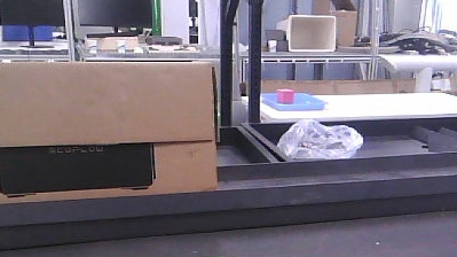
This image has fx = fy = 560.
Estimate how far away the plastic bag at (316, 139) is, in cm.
168.7
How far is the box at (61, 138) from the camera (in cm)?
84.2
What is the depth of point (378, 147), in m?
1.78
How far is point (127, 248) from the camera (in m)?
0.89
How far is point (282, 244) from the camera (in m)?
0.92
